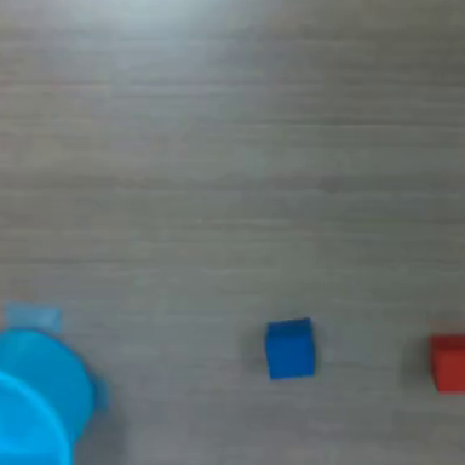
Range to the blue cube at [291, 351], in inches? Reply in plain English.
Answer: The camera is separated from the blue cube at [291, 351] by 16.6 inches.
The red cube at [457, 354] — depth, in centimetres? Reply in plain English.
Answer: In this image, the depth of the red cube at [457, 354] is roughly 41.6 centimetres.
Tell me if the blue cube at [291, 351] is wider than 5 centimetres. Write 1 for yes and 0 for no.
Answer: 0
